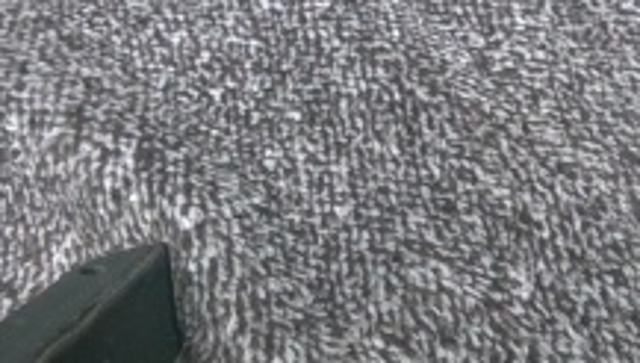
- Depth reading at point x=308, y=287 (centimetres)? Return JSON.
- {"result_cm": 9.3}
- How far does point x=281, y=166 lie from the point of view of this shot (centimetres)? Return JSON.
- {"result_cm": 10.2}
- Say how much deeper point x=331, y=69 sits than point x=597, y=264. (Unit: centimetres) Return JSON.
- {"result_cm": 2.0}
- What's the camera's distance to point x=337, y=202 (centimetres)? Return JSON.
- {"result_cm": 9.8}
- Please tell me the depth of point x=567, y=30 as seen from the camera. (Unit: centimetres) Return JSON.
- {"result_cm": 10.7}
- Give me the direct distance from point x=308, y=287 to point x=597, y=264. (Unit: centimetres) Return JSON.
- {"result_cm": 4.2}
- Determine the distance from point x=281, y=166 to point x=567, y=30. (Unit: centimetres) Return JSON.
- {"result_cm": 5.4}
